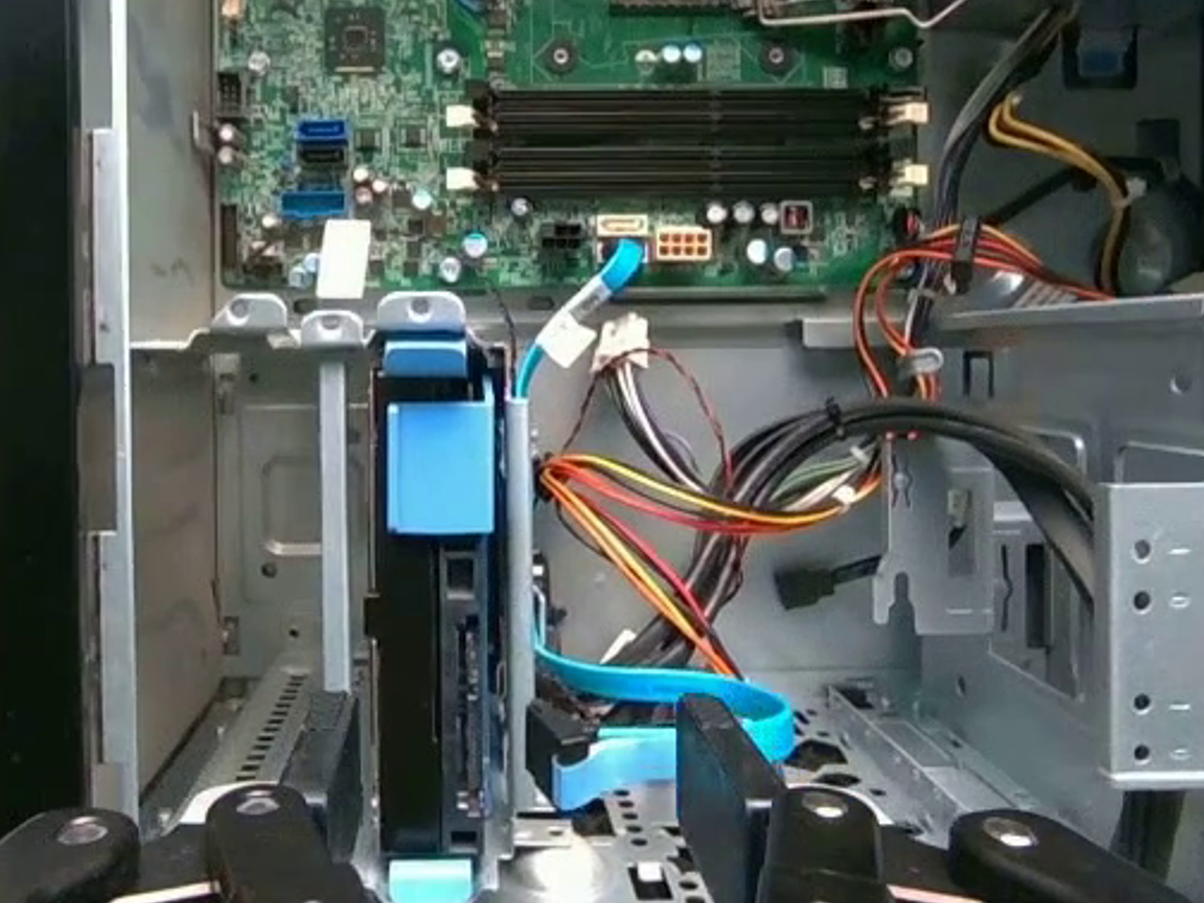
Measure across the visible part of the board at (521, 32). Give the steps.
Real size ≈ 23.9 cm
Endpoints: (216, 32), (908, 32)
Size in pixels = 908 - 216 = 692 px
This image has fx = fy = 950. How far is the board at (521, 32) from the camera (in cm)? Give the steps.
Depth = focal length · real size / size in pixels = 950 · 23.9 / 692 = 32.8 cm
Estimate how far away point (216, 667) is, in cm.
31.8
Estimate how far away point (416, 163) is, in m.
0.325
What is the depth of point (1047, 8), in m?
0.313
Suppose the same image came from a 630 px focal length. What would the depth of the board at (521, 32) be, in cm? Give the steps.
Depth = focal length · real size / size in pixels = 630 · 23.9 / 692 = 21.8 cm
